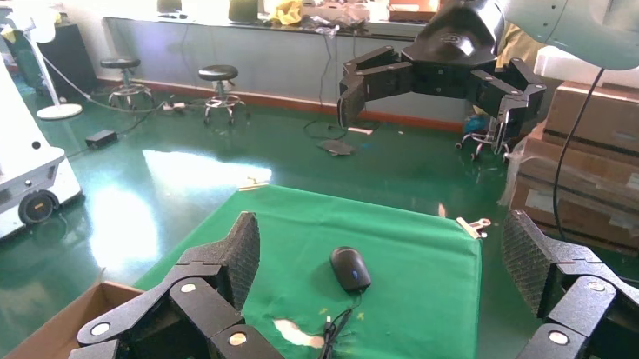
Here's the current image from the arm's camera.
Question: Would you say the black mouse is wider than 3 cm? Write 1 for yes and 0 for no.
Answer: 1

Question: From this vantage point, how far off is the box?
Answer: 51.2 cm

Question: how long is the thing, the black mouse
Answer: 9.2 cm

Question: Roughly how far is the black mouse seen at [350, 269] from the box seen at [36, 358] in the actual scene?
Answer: 46.7 cm

